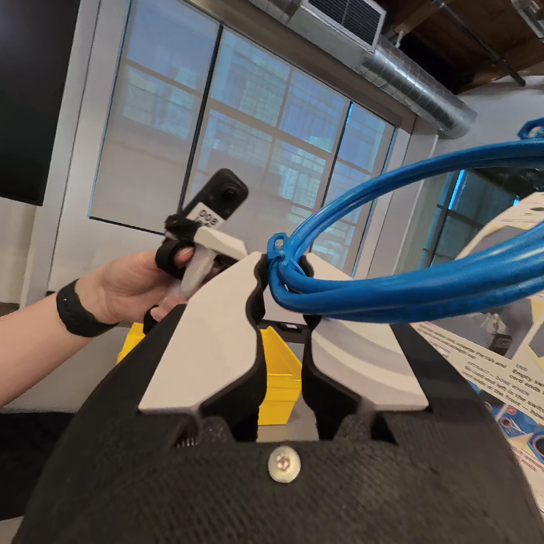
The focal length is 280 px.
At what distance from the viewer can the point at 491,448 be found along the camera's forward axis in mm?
53

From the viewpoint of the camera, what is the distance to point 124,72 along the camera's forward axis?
2455 mm

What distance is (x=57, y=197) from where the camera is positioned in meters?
2.310

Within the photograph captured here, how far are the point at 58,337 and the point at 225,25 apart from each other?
3300mm

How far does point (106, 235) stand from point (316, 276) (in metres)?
2.948

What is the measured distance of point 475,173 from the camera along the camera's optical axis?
13.264 ft

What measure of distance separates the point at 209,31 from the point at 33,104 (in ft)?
7.139

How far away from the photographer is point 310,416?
523mm

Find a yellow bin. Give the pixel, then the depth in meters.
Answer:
(279, 378), 0.440 meters

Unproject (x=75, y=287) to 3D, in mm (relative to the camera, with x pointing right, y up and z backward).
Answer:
(-198, -17, -295)

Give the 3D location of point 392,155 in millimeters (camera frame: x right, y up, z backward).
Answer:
(1560, 1486, -3424)

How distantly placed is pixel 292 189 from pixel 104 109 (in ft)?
6.104

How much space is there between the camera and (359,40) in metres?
2.103

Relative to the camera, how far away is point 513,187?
13.494 ft

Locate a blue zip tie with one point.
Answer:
[276, 246]

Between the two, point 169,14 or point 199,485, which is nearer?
point 199,485

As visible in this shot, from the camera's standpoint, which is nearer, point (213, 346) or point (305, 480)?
point (305, 480)

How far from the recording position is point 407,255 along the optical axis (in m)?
3.453

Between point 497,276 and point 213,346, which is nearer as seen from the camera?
point 497,276

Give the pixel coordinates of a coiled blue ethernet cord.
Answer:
(457, 292)
